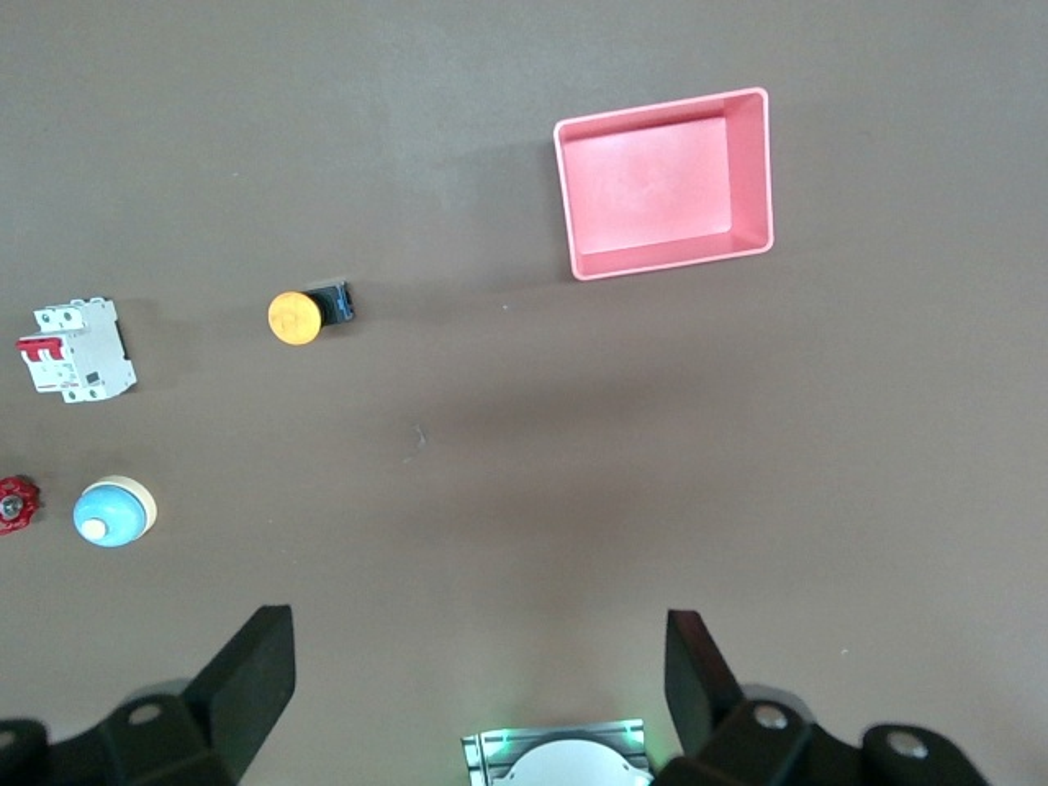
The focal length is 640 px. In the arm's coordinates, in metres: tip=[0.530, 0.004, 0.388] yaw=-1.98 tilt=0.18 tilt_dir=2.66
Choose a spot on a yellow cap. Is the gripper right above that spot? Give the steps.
Yellow cap: at (292, 310)
Spot straight below the gripper: (515, 329)
Offset right in the picture ≈ -0.159 m
Offset up in the picture ≈ 0.031 m
Picture right, in the arm's axes = (cos(yaw), sin(yaw)) = (cos(-1.98), sin(-1.98)) = (-0.398, -0.917)
Picture up, in the arm's axes = (-sin(yaw), cos(yaw)) = (0.917, -0.398)
Move = offset right · picture right + offset up · picture up = -0.159 · (-0.398, -0.917) + 0.031 · (0.917, -0.398) = (0.092, 0.133) m
Goal = tip + move = (0.530, 0.004) + (0.092, 0.133) = (0.622, 0.137) m
Length of the move = √(0.092² + 0.133²) = 0.162 m
Lined up (within 0.02 m)? 0.162 ≥ 0.02, so no
